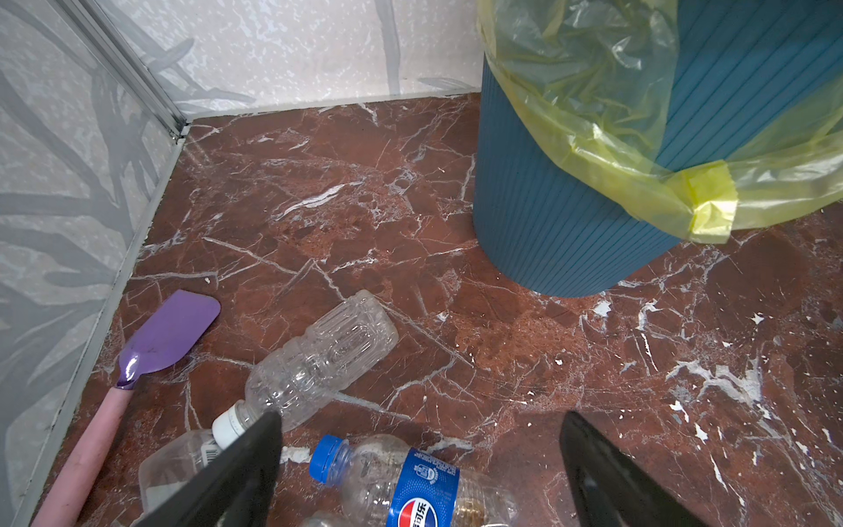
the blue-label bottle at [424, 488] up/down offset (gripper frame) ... 5.4 inches down
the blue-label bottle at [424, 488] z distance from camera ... 8.1 inches
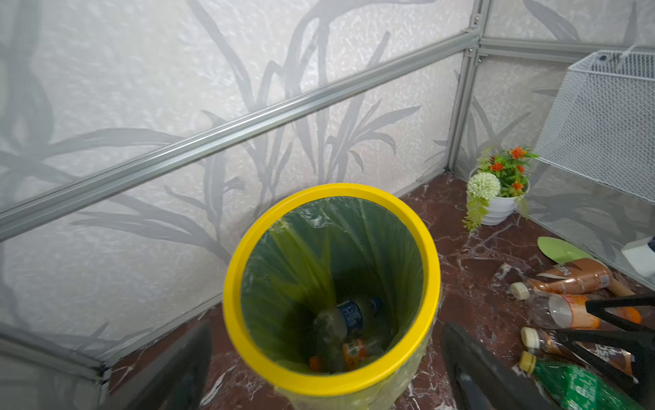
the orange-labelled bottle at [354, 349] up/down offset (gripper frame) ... 14.1 inches down
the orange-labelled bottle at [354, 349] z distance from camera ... 17.8 inches
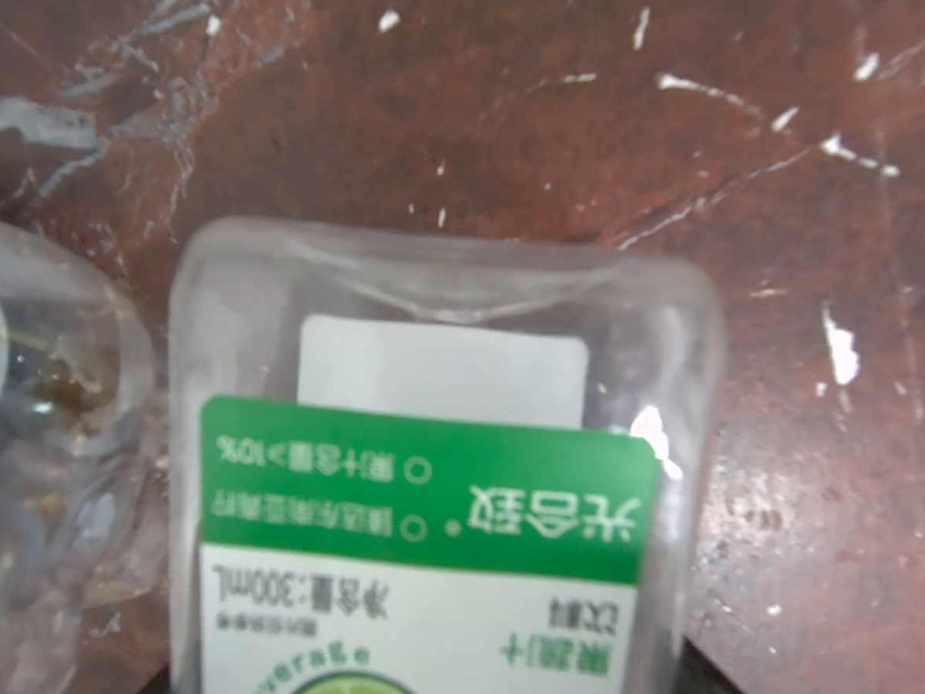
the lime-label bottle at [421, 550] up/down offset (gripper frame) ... 1.7 inches up
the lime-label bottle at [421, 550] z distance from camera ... 2.3 inches
